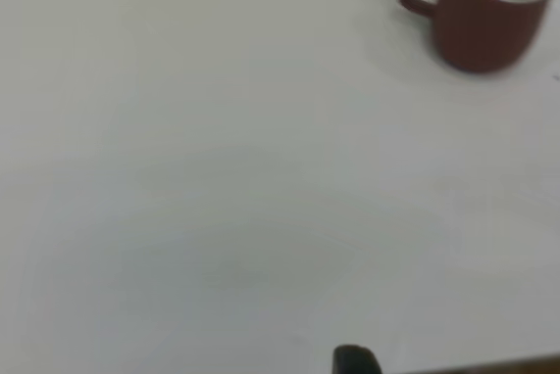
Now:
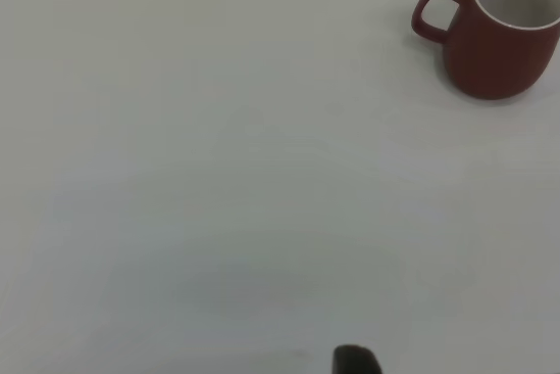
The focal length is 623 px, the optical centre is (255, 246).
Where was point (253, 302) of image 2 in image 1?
[246, 288]
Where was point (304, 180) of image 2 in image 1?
[294, 161]
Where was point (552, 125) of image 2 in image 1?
[543, 98]
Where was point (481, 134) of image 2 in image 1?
[472, 109]
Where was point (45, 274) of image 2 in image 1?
[33, 265]
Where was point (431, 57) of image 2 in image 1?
[420, 31]
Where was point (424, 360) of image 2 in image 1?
[420, 339]
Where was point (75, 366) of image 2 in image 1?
[67, 357]
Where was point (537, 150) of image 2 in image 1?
[528, 124]
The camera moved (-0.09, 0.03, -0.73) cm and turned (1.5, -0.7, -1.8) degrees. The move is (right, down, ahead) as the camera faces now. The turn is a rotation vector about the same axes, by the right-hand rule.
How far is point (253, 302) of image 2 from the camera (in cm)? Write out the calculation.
Match in image 1: (246, 288)
Lens distortion: small
With the camera's turn undone = (246, 288) rotated by (-1.5, 0.7, 1.8) degrees = (252, 304)
Parallax in y = 304 - 302 = 2 px, too small to triangulate
Estimated depth ~ 49.5 cm
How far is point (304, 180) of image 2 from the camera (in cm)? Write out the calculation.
Match in image 1: (294, 161)
Lens distortion: small
With the camera's turn undone = (294, 161) rotated by (-1.5, 0.7, 1.8) degrees = (304, 179)
Parallax in y = 179 - 180 = -1 px, too small to triangulate
Estimated depth ~ 54.6 cm
